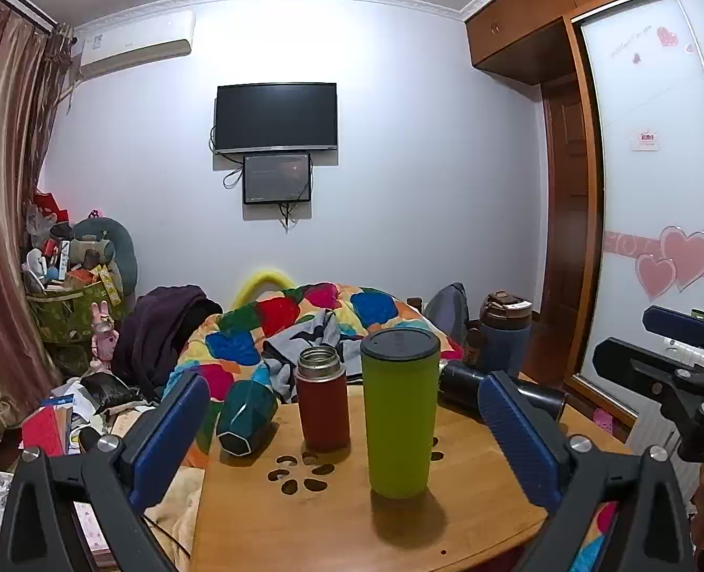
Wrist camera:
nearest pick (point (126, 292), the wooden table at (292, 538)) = The wooden table at (292, 538).
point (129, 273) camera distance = 1.6 meters.
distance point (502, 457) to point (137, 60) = 2.6 meters.
